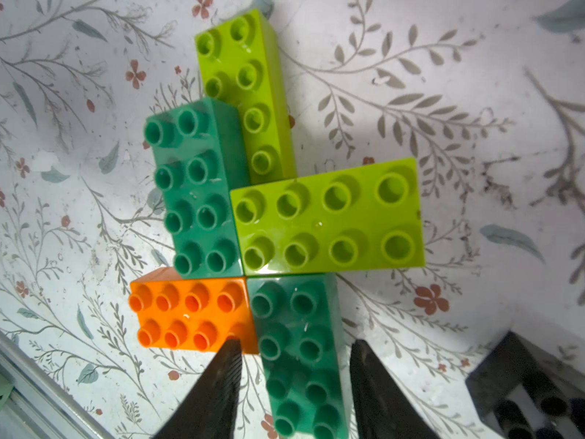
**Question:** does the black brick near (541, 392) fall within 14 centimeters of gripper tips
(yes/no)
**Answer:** Yes.

